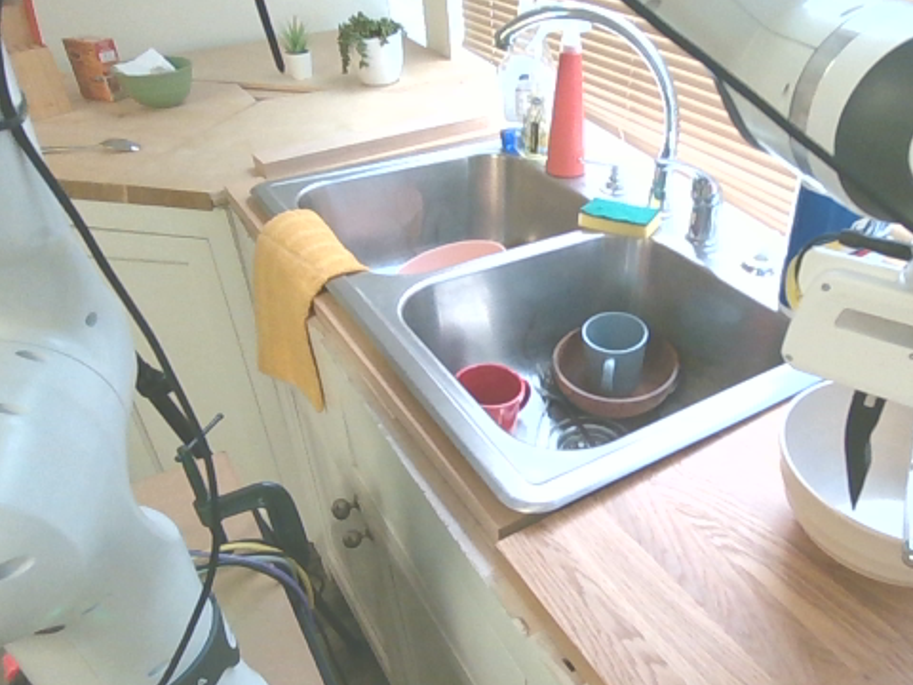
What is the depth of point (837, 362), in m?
0.473
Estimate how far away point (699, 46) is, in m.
0.406
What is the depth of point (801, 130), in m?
0.356
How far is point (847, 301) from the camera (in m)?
0.456
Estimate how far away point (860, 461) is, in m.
0.503
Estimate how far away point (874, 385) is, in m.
0.468
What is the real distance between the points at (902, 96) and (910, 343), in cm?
18.0
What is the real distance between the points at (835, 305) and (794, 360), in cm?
4.8
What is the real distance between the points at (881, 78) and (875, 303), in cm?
16.6
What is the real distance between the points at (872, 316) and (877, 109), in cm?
16.8
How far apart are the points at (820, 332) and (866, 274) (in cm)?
4.6
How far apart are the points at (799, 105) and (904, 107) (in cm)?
5.6
